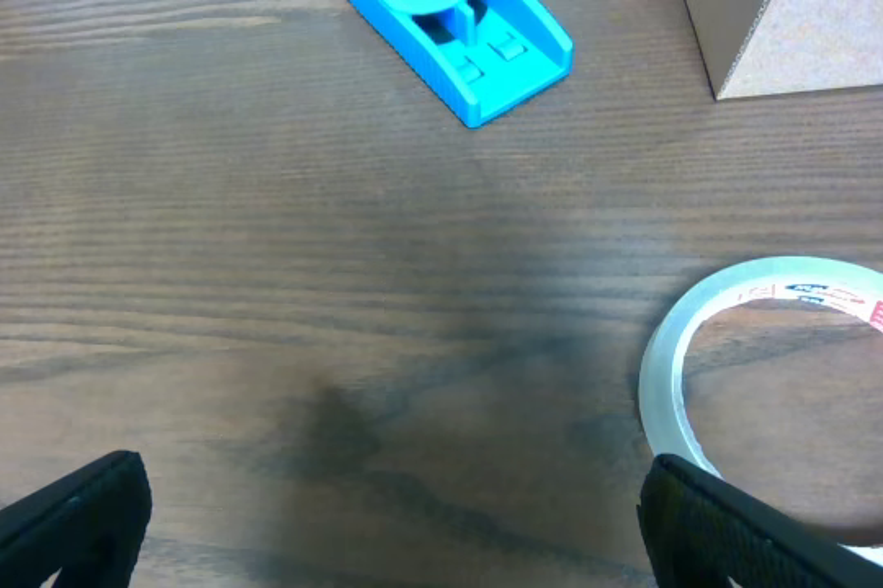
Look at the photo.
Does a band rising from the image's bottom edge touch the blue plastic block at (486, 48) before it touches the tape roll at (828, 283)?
no
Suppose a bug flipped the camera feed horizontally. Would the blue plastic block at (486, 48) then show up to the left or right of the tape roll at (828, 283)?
right
